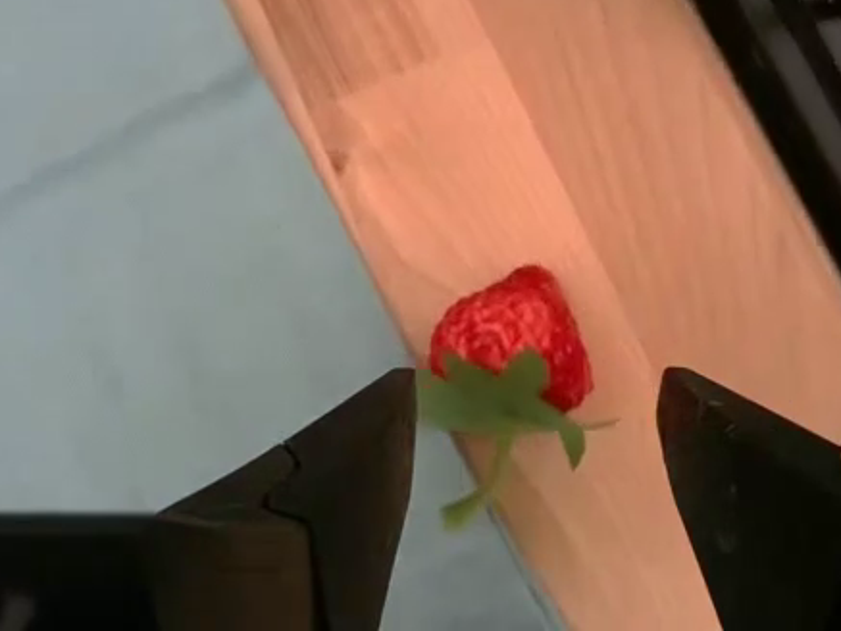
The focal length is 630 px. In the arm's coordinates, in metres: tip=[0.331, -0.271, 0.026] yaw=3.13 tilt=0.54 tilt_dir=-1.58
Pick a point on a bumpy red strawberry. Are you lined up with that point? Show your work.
Bumpy red strawberry: pixel (512, 345)
Going straight down, the gripper lands at: (525, 399)
Error right in the image ≈ -0.002 m
Error up in the image ≈ 0.009 m
Image right, in the arm's axes = (cos(yaw), sin(yaw)) = (cos(3.13), sin(3.13)) = (-1.000, 0.012)
Image up, in the arm's axes = (-sin(yaw), cos(yaw)) = (-0.012, -1.000)
Move = error right × image right + error up × image up = -0.002 × (-1.000, 0.012) + 0.009 × (-0.012, -1.000) = (0.002, -0.009) m
Target = tip + move = (0.331, -0.271) + (0.002, -0.009) = (0.333, -0.280) m
Length of the move = √(0.002² + (-0.009)²) = 0.009 m
Lined up (within 0.02 m)? 0.009 < 0.02, so yes
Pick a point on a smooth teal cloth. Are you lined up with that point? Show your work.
Smooth teal cloth: pixel (58, 227)
Going straight down, the gripper lands at: (525, 399)
Error right in the image ≈ -0.100 m
Error up in the image ≈ 0.038 m
Image right, in the arm's axes = (cos(yaw), sin(yaw)) = (cos(3.13), sin(3.13)) = (-1.000, 0.012)
Image up, in the arm's axes = (-sin(yaw), cos(yaw)) = (-0.012, -1.000)
Move = error right × image right + error up × image up = -0.100 × (-1.000, 0.012) + 0.038 × (-0.012, -1.000) = (0.100, -0.039) m
Target = tip + move = (0.331, -0.271) + (0.100, -0.039) = (0.431, -0.310) m
Length of the move = √(0.100² + (-0.039)²) = 0.107 m
Lined up (within 0.02 m)? 0.107 ≥ 0.02, so no
